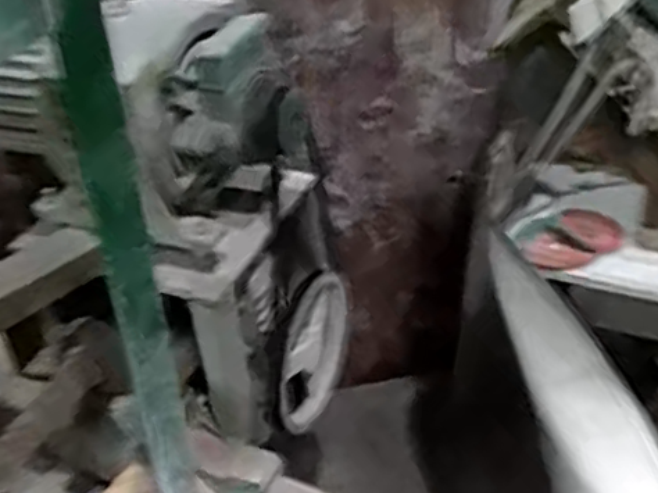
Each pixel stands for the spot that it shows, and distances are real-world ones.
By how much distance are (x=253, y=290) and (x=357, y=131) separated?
40.5cm

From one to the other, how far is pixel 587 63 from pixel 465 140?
559 millimetres

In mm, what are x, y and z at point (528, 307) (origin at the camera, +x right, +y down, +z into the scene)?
(222, 67, 932)

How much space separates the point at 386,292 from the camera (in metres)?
1.648

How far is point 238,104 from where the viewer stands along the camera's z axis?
2.774ft

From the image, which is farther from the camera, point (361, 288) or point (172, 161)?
point (361, 288)

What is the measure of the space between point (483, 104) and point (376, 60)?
0.739 feet

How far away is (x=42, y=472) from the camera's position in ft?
3.651

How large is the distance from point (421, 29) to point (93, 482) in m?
0.796

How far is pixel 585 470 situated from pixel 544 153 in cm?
33.9

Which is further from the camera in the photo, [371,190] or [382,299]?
[382,299]

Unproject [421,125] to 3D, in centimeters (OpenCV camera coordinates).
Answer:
(15.0, -19.7, 132.8)

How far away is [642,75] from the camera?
80.0cm

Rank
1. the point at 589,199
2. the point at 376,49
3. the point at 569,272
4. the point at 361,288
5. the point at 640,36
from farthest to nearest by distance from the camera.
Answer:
the point at 361,288 → the point at 376,49 → the point at 589,199 → the point at 569,272 → the point at 640,36

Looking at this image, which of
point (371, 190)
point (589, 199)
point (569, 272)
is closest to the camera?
point (569, 272)

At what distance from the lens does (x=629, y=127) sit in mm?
831

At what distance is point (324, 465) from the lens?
1.506 m

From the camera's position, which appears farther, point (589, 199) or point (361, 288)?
point (361, 288)

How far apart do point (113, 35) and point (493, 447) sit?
118.2 centimetres

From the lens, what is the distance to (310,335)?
1.056 metres

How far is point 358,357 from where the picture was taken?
175.2 centimetres

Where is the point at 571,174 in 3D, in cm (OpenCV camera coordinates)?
(32.3, -9.8, 110.2)

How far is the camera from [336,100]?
1262mm
